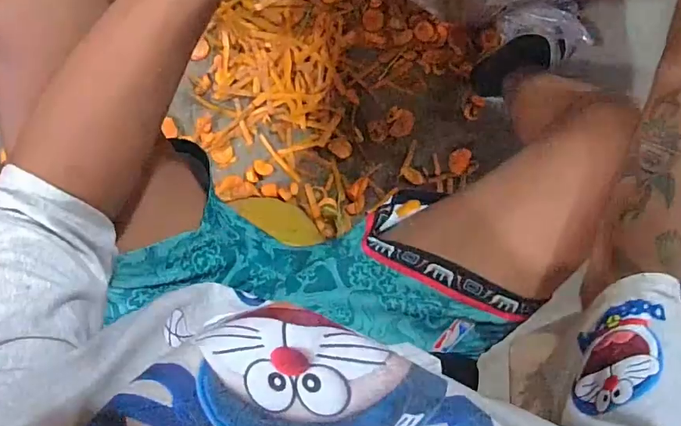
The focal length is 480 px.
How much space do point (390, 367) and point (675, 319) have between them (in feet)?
0.704

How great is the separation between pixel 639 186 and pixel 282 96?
2.016 ft

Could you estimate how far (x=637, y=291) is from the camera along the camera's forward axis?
1.038 feet

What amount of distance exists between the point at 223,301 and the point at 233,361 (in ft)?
0.436

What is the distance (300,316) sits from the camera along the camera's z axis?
318 mm

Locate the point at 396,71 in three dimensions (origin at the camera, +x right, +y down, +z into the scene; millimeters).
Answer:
(100, -250, 825)

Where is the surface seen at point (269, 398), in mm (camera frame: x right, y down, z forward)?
(-40, 110, 267)

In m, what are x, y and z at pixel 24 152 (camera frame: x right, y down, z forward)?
(-0.197, -0.029, 0.252)

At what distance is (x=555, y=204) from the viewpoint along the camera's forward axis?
0.408 m

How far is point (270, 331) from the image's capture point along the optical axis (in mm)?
301

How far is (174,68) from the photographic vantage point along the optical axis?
0.844 feet

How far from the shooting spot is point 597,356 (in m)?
0.298

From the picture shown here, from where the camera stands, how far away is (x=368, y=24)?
79.4cm

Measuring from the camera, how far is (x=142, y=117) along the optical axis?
0.264m

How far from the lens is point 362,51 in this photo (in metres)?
0.812
